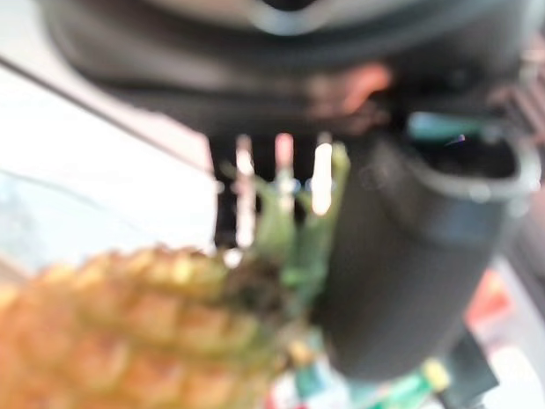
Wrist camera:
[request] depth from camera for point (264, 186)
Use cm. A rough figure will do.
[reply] Around 11 centimeters
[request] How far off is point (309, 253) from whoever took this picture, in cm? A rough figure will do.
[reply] Around 9 centimeters
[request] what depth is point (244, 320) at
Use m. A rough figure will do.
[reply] Around 0.08 meters
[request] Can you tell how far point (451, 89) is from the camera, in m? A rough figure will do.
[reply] Around 0.05 meters
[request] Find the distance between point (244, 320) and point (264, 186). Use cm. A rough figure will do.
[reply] Around 5 centimeters
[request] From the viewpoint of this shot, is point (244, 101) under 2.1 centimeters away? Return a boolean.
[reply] False
